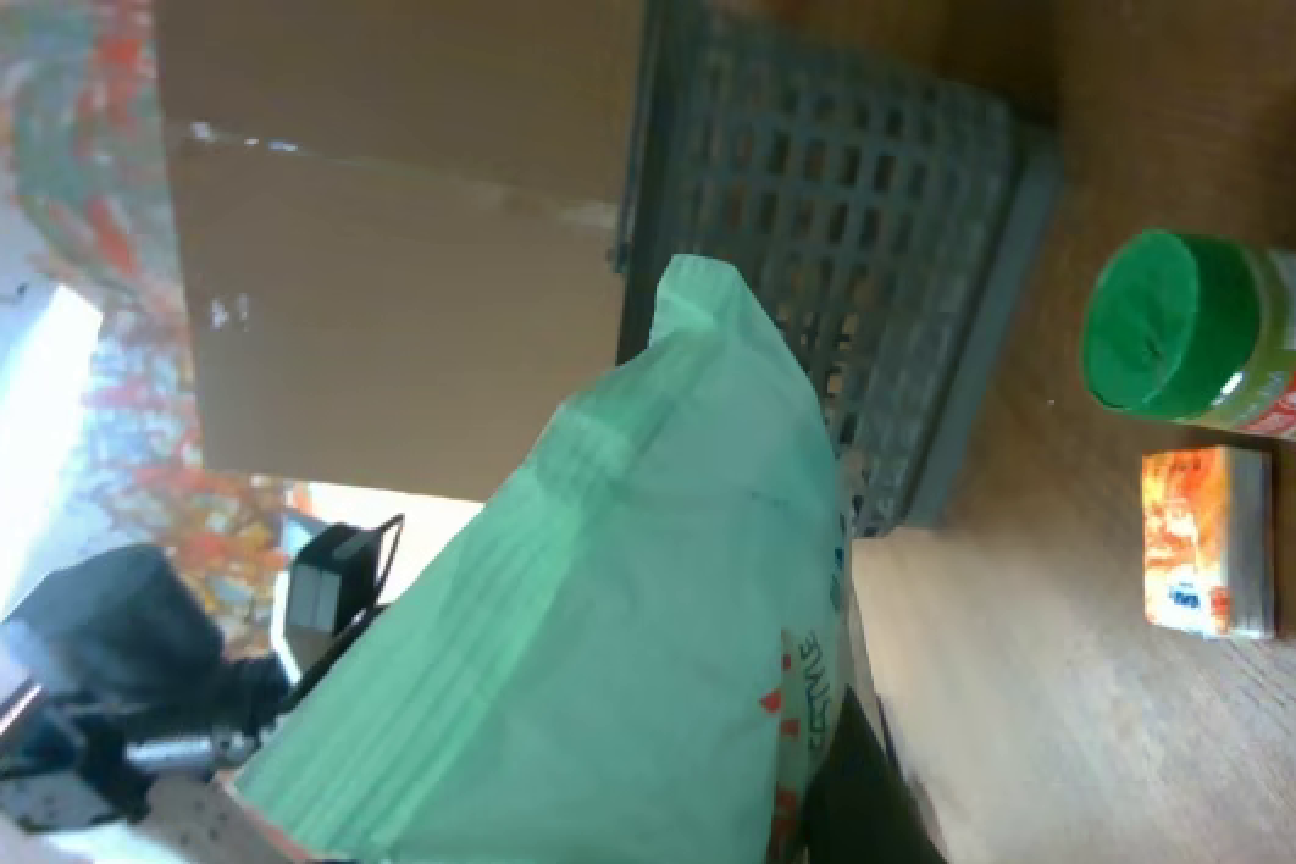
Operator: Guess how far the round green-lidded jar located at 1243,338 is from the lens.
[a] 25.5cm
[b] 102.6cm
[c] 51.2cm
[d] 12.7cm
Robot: [a]
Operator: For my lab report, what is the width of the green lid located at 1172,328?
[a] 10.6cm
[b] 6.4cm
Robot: [b]
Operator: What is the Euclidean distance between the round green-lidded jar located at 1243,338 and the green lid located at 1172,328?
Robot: 2.1cm.
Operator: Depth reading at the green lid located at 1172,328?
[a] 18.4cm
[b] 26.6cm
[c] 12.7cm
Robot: [b]
